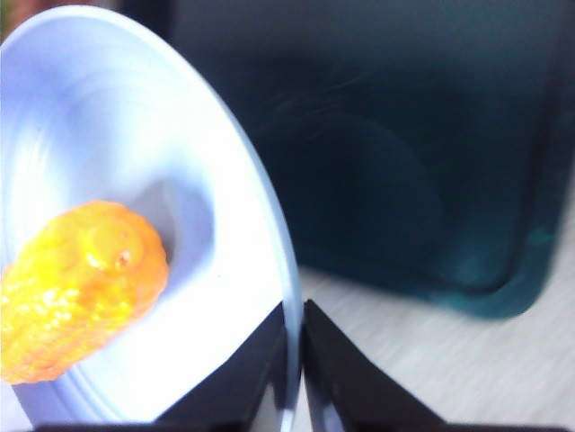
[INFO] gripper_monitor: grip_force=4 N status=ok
So how far is the plate at <206, 180> from pixel <62, 108>? (Unit: m) Roughly is fine.
0.08 meters
Work out how far the corn at <77, 289> is from the camera's viewpoint. (Unit: m) Roughly is fine.
0.13 meters
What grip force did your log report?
The log reported a grip force of 4 N.
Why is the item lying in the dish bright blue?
It isn't blue; it's orange-yellow.
What's the camera depth reading for the plate at <206, 180>? (Unit: m) Roughly is fine.
0.15 meters
how far behind pixel <349, 371>, depth-wise, is pixel <494, 263>? (Unit: m) Roughly is fine.
0.09 meters
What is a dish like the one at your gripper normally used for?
Holding or serving food.
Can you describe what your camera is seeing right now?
A white dish with a bumpy orange-yellow item in it is tilted up close to me, with dark gripper fingers at its rim and a dark green tray-like object behind it on a light surface.
